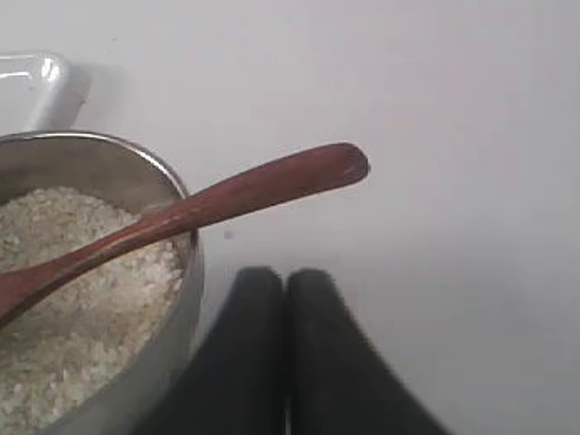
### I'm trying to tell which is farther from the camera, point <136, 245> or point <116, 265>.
point <116, 265>

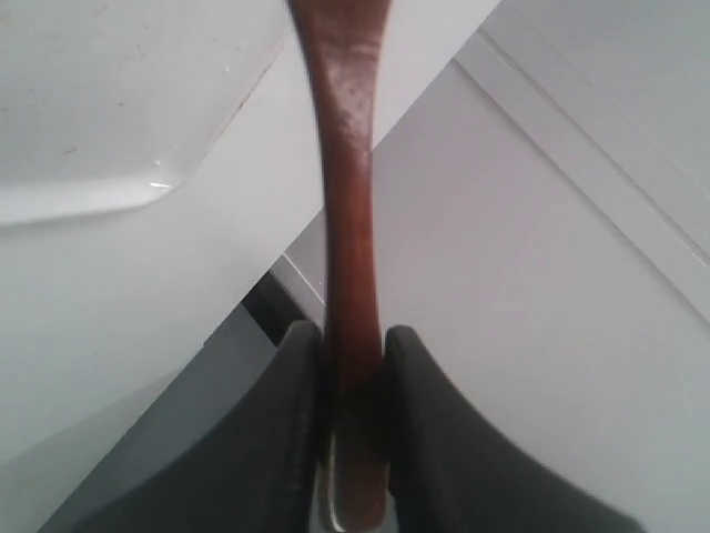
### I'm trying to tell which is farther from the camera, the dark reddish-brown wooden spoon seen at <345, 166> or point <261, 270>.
point <261, 270>

